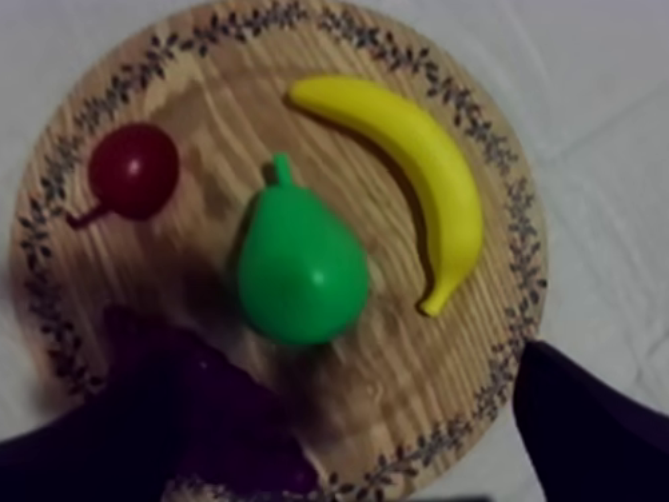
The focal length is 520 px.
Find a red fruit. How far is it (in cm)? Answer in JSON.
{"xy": [134, 168], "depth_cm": 23.8}
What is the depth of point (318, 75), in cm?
30.5
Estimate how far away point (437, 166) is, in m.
0.28
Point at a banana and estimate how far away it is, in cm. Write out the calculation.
Pixel: (411, 167)
Opposite edges: (345, 76), (468, 275)
Size in pixels = sqrt((468 - 345)^2 + (275 - 76)^2) = 234 px
True size ≈ 13.3 cm
Depth = focal length * true size / size in pixels = 520 * 13.3 / 234 = 29.6 cm
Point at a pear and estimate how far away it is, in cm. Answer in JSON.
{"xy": [297, 267], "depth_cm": 24.0}
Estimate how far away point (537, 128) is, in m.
0.34
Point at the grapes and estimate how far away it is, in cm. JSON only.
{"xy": [212, 413], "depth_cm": 23.5}
